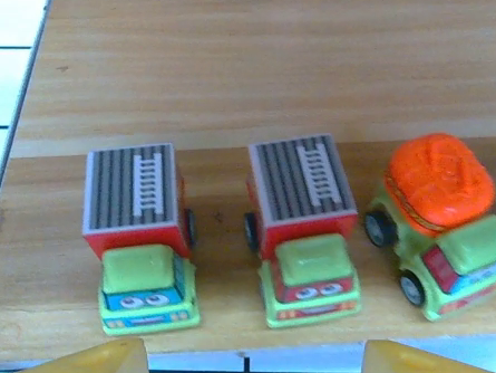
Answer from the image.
Give the true size of the blocky toy at x=434, y=198 along its longest axis.
(a) 2.1 inches
(b) 1.1 inches
a
I'm curious how wide the blocky toy at x=434, y=198 is.
(a) 0.6 inches
(b) 1.4 inches
(c) 0.9 inches
(d) 2.1 inches
b
